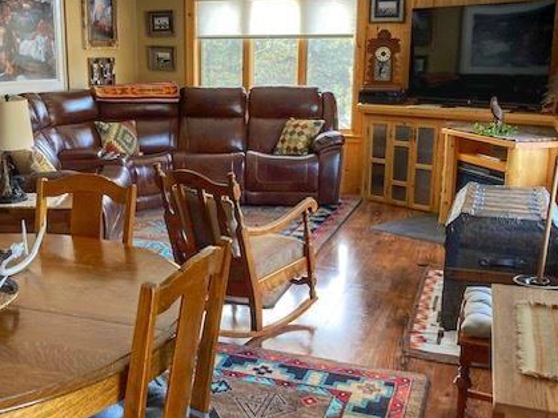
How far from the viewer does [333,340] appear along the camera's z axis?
3.35 m

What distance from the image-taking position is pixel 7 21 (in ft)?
18.3

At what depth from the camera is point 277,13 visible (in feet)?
23.1

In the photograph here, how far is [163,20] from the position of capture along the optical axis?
7.43m

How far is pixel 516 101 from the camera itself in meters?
5.96

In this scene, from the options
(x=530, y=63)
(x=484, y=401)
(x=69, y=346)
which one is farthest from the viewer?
(x=530, y=63)

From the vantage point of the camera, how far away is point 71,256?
6.95 ft

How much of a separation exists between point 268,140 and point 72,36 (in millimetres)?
2160

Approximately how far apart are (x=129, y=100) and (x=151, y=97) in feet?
0.70

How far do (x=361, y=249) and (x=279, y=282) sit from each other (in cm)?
168

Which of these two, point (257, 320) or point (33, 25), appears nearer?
point (257, 320)

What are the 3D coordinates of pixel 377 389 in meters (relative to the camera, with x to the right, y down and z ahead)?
(0.40, 0.73, 2.85)

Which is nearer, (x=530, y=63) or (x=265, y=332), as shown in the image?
(x=265, y=332)

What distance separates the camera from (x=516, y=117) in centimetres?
569

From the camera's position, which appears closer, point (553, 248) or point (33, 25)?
point (553, 248)

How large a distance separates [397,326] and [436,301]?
460 millimetres

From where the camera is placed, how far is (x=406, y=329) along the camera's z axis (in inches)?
138

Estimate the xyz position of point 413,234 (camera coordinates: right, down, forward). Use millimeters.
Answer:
(1035, 200, 5413)

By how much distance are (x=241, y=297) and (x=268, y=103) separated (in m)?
3.71

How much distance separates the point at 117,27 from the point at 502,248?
525cm

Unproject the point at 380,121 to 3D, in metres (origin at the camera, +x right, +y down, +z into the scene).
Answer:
(0.93, -0.81, 6.44)

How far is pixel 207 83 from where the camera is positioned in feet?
24.7

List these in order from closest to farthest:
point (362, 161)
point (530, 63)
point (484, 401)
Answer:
1. point (484, 401)
2. point (530, 63)
3. point (362, 161)
